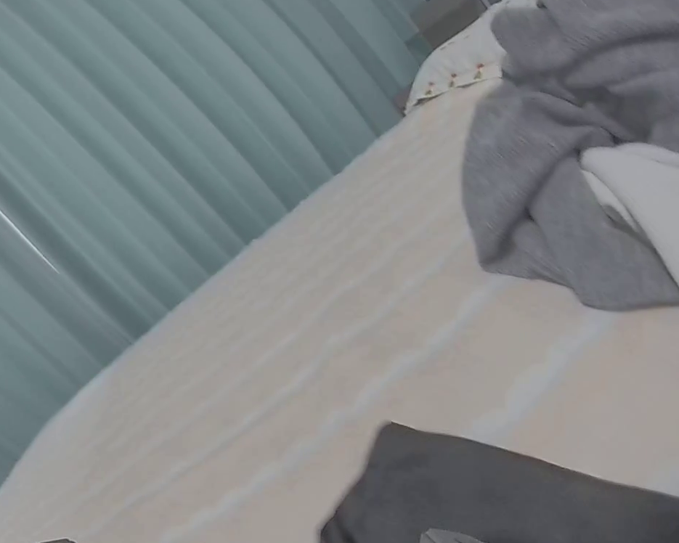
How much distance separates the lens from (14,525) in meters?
0.370

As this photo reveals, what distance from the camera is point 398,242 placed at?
39.5 centimetres

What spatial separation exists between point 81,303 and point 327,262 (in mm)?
1197

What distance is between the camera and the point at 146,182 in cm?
119.5

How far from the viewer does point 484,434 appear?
0.517 ft

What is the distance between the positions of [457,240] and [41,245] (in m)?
1.435

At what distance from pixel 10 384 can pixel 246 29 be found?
1718 millimetres

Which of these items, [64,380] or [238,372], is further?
[64,380]

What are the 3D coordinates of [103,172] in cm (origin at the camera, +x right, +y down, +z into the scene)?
(-79.1, -38.2, 114.5)

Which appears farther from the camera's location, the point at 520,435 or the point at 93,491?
the point at 93,491

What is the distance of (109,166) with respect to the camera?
114.8 cm

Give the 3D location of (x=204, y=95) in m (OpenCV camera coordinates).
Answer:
(-0.424, -0.615, 1.199)

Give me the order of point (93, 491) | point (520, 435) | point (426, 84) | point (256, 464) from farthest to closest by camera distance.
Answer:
point (426, 84) → point (93, 491) → point (256, 464) → point (520, 435)

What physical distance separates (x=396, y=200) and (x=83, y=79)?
1207 millimetres

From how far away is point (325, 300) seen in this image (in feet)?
1.270

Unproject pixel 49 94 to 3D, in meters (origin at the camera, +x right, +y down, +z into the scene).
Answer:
(-0.940, -0.679, 1.025)

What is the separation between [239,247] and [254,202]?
0.540ft

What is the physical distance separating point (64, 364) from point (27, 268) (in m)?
0.426

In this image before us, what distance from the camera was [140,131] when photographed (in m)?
1.157

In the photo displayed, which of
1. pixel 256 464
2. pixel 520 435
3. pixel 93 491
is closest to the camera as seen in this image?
pixel 520 435

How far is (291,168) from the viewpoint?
131.9 cm

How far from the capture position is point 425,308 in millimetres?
272

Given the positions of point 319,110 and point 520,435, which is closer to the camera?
point 520,435
